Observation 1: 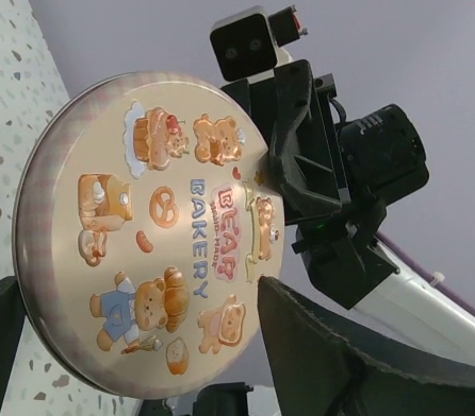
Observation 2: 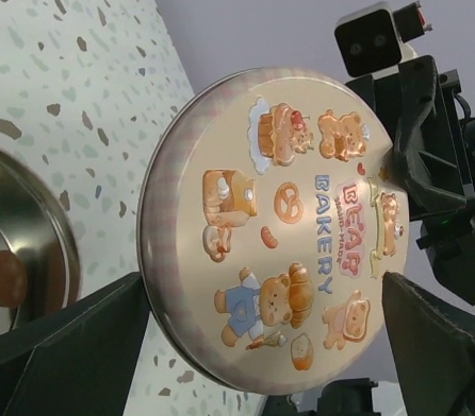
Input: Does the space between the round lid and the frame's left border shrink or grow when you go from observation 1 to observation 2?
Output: grow
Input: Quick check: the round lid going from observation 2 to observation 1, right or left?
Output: left
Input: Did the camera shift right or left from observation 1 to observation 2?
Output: left
